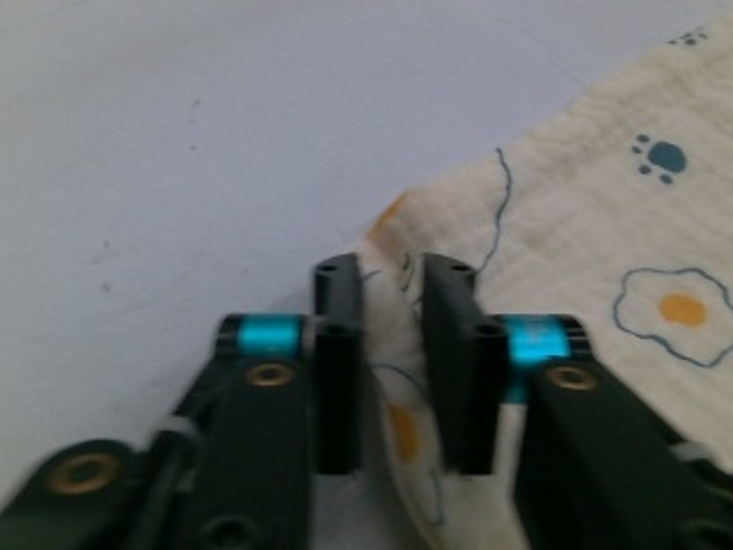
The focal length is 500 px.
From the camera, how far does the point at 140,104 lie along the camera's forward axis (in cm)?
14.5

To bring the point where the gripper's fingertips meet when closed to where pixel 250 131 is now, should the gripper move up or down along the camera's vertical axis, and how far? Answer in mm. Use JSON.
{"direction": "up", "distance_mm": 49}

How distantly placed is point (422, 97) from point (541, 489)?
11.9 cm

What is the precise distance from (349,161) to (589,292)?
7.1 centimetres

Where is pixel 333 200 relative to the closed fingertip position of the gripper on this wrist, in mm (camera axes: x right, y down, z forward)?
(-13, -27, 18)

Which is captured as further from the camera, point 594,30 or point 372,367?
point 594,30

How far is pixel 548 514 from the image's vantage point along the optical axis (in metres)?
0.07

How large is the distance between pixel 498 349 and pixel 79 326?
0.306 feet

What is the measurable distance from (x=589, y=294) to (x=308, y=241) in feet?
0.23

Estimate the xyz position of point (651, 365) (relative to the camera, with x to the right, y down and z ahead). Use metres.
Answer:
(0.064, 0.020, 0.115)

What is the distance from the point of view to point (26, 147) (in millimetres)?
135

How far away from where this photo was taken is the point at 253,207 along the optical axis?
129mm

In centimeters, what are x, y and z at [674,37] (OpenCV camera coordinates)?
(10.4, -8.0, 17.2)

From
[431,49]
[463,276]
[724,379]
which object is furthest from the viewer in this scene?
[431,49]

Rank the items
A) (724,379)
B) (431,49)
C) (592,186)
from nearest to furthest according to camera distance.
(724,379), (592,186), (431,49)

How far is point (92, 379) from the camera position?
10.5cm

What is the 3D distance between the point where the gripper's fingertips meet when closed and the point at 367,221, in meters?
0.03

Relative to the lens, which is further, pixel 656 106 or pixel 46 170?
pixel 656 106

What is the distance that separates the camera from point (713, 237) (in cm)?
13.3

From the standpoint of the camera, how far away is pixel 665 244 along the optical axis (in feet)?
0.43

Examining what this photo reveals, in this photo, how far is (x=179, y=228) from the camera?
0.411 ft

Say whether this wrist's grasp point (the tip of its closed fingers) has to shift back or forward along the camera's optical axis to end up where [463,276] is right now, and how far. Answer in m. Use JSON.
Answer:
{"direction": "back", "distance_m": 0.026}

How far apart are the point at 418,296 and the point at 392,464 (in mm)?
32

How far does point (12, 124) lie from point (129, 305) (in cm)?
7.4

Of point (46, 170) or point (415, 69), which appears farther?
point (415, 69)

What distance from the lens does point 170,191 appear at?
0.428ft

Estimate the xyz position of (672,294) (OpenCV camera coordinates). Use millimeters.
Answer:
(74, 5, 124)
